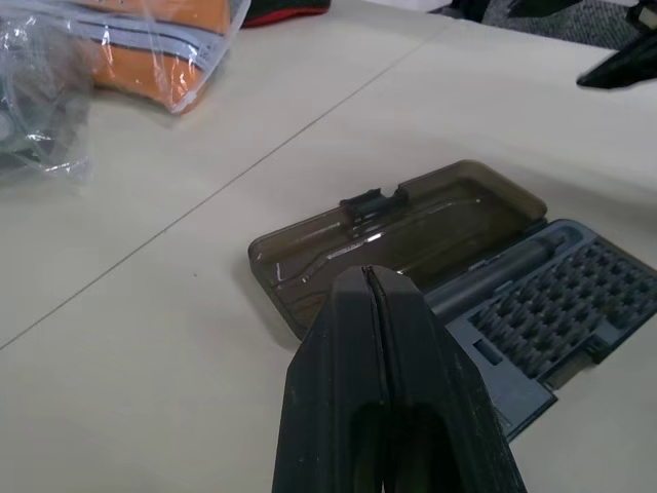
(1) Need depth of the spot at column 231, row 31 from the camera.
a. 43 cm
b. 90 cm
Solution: a.
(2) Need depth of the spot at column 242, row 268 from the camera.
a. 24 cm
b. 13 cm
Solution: a.
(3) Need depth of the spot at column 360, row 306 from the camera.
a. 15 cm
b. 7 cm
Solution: b.
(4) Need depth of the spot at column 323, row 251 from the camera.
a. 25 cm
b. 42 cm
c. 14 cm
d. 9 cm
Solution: a.
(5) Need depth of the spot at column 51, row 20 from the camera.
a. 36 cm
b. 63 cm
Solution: a.
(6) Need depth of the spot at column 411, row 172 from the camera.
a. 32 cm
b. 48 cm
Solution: a.
